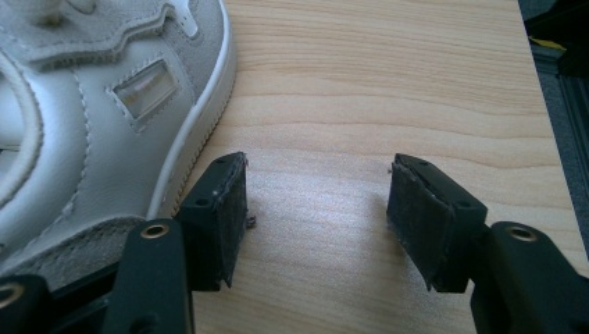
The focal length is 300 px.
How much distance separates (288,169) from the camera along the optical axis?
0.117 meters

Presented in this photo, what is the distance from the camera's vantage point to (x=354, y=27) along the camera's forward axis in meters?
0.159

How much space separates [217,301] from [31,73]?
2.94 inches

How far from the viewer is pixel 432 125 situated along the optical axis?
12.8cm

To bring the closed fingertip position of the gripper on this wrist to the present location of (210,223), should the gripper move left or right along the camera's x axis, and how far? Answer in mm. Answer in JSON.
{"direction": "left", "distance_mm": 26}

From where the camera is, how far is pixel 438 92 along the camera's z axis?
13.7cm

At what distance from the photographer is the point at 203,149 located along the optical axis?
0.120 meters

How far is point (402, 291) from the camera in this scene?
0.314 feet

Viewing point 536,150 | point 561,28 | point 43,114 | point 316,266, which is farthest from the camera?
point 561,28

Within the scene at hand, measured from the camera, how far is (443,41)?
15.5 centimetres

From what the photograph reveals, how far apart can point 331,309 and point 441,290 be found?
3.6 centimetres

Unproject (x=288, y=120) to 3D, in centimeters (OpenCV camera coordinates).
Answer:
(-0.2, -2.0, 12.8)

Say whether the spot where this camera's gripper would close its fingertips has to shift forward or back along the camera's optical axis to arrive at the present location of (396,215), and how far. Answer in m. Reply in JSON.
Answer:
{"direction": "back", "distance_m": 0.022}

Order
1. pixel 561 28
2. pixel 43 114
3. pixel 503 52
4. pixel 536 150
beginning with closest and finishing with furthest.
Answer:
1. pixel 43 114
2. pixel 536 150
3. pixel 503 52
4. pixel 561 28

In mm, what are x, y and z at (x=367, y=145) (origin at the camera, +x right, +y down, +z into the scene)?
(30, -9, 123)

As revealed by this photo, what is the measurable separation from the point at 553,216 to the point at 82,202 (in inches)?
5.76

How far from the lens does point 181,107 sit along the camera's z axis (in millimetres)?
96

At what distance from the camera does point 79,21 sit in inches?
2.66

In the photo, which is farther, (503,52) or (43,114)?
(503,52)

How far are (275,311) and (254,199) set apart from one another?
1.49 inches

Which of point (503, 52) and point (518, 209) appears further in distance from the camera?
point (503, 52)

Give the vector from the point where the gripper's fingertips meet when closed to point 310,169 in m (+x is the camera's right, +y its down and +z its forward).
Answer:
(-0.002, -0.006, 0.005)

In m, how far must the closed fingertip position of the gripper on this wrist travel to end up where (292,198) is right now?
0.011

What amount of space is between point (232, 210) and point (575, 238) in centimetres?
11.8

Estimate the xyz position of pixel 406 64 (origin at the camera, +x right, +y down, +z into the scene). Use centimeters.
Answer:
(5.4, -4.9, 14.6)

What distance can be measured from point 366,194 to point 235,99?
6.9 centimetres

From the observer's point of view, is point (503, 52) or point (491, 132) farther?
point (503, 52)
